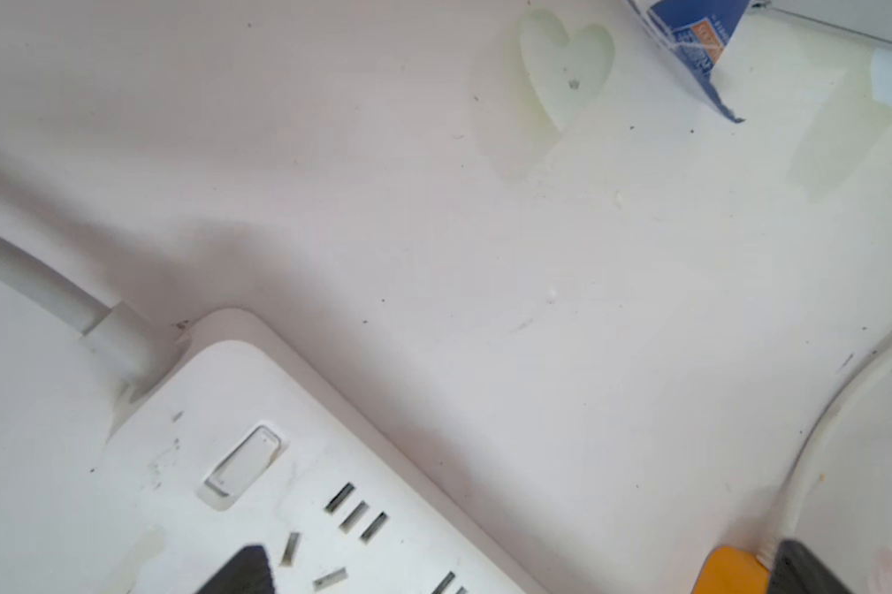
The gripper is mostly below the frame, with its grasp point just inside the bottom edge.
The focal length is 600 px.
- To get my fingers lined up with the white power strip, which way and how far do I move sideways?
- 67 mm left
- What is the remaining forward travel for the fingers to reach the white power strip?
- 41 mm
